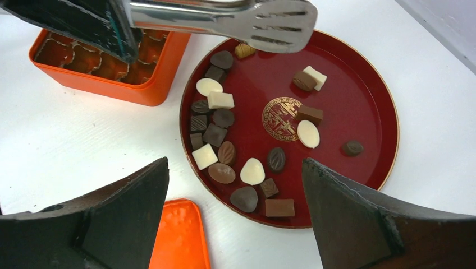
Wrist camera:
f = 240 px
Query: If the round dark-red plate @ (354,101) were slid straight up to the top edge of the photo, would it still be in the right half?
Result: yes
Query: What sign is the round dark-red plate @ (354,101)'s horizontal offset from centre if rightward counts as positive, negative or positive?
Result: positive
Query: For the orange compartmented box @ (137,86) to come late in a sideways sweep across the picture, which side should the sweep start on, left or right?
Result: right
